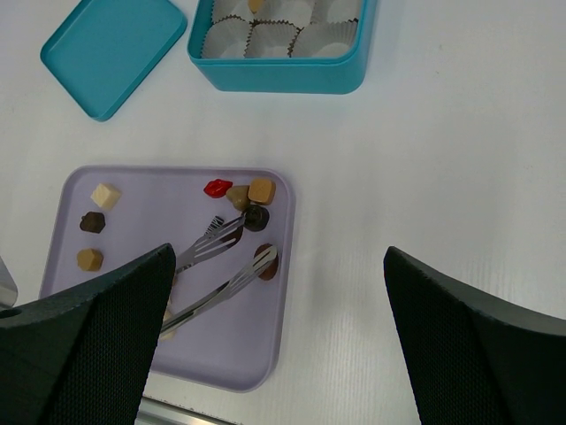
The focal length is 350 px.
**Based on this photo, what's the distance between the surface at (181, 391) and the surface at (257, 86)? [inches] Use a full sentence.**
Going straight from the surface at (181, 391) to the surface at (257, 86) covers 13.1 inches.

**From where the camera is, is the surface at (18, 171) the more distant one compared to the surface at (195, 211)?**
yes

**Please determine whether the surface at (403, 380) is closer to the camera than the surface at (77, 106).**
yes

